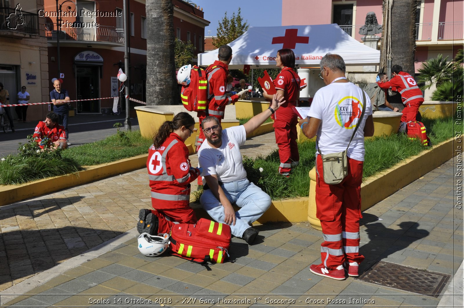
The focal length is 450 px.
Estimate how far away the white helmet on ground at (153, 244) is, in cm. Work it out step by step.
Edge pixels: (137, 242), (169, 242)
Real size ≈ 31.1 cm
Size in the image = 169 - 137 = 32 px
Distance from the camera = focal length * real size / size in the image = 450 * 31.1 / 32 = 437.3 cm
